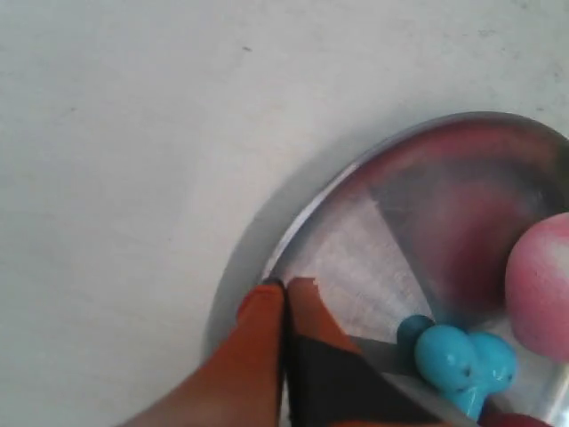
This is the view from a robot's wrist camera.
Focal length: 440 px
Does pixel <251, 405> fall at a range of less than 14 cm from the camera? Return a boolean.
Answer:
True
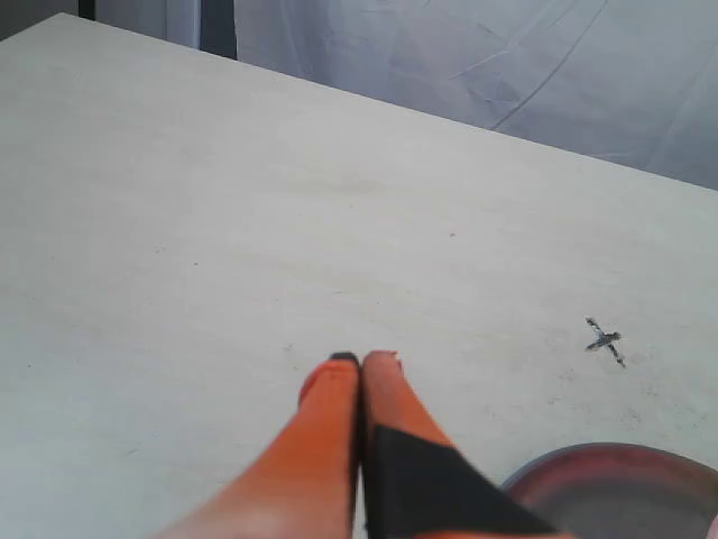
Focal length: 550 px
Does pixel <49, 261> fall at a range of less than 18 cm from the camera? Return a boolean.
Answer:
False
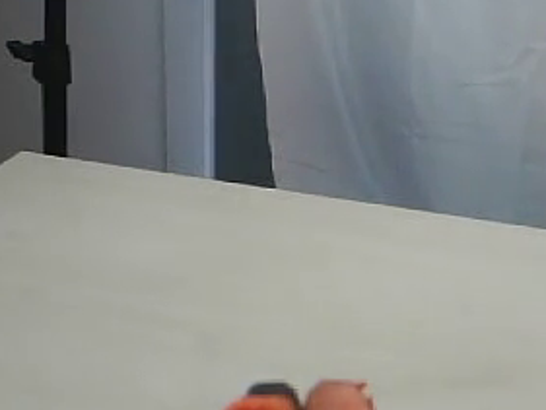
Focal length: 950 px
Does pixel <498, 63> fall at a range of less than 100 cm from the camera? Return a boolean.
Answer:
True
